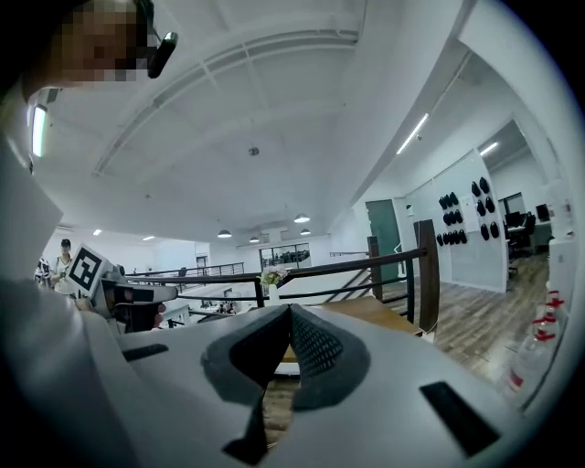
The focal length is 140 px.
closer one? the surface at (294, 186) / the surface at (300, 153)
The surface at (300, 153) is in front.
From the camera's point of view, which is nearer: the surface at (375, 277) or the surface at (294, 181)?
The surface at (375, 277) is nearer.
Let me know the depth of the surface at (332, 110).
Roughly 1.93 metres.
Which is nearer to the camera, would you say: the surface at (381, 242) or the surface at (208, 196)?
Should be the surface at (381, 242).
